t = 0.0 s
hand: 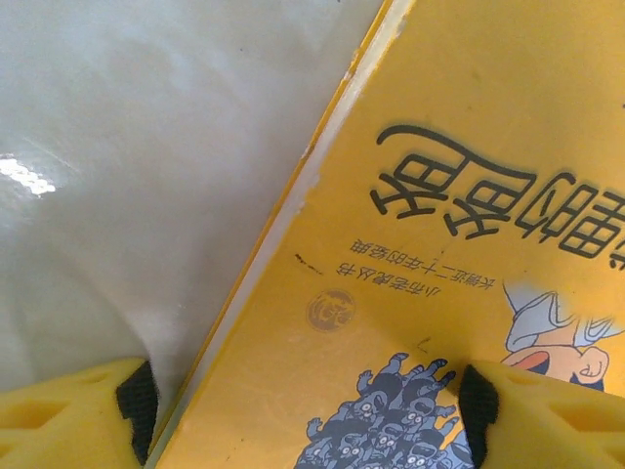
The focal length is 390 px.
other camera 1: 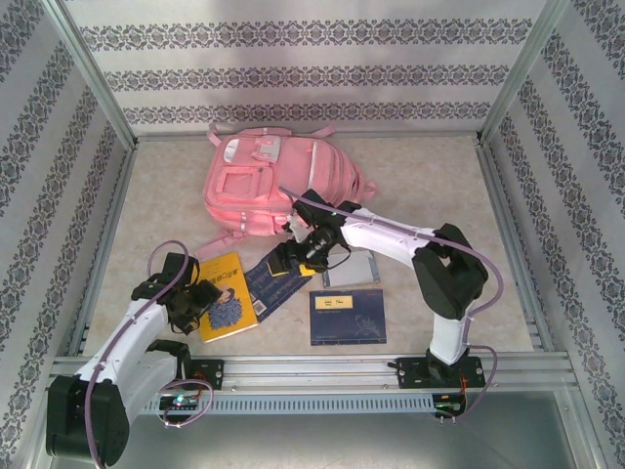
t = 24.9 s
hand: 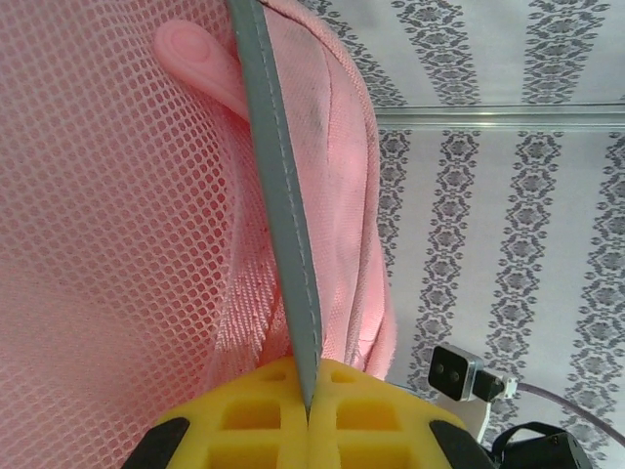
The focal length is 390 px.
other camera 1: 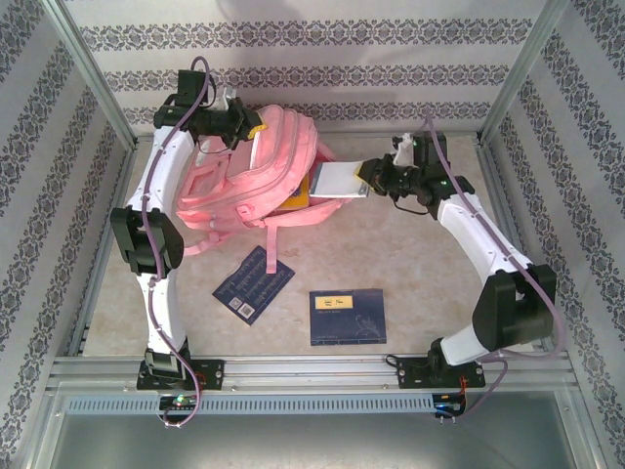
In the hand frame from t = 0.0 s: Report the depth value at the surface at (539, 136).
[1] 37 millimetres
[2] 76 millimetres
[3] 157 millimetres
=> 2
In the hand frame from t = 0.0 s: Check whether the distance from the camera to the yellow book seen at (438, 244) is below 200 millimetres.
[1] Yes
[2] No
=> 1
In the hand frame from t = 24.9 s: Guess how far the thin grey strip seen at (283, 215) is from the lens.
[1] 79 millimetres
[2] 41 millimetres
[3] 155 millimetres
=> 1
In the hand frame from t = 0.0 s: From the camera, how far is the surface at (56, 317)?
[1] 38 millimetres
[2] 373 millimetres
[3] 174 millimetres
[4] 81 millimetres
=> 4
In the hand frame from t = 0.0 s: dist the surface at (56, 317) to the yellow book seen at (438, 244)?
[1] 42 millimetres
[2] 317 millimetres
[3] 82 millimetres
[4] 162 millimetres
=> 3
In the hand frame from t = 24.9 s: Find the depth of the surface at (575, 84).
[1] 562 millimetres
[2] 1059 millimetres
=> 1
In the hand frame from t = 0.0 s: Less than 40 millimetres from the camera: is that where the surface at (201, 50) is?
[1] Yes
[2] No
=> 2
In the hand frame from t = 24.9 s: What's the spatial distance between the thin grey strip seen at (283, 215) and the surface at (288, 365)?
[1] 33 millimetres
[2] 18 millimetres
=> 1
